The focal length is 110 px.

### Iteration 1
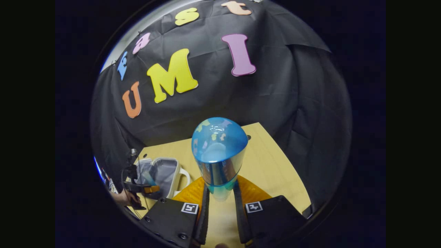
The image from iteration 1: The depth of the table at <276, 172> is 372 mm.
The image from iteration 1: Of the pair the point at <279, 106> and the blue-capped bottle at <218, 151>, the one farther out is the point at <279, 106>.

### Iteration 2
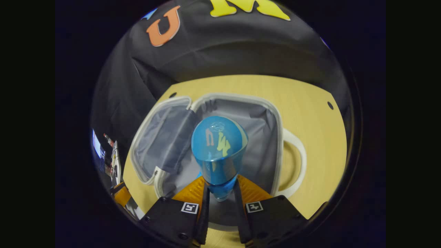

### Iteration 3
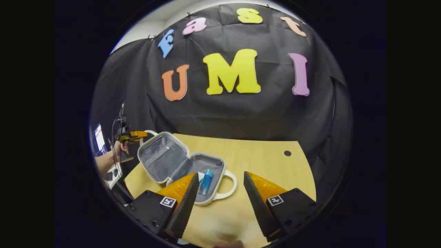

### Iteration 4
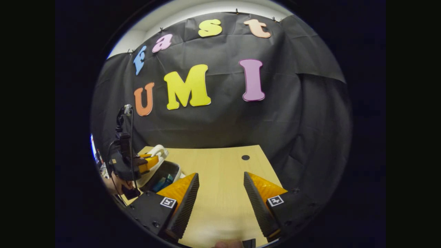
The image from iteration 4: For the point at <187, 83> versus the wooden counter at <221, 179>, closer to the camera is the wooden counter at <221, 179>.
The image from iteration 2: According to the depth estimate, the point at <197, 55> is 383 mm from the camera.
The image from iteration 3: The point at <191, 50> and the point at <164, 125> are 824 mm apart.
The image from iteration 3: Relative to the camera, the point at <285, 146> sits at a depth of 639 mm.
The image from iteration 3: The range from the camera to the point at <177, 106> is 836 mm.
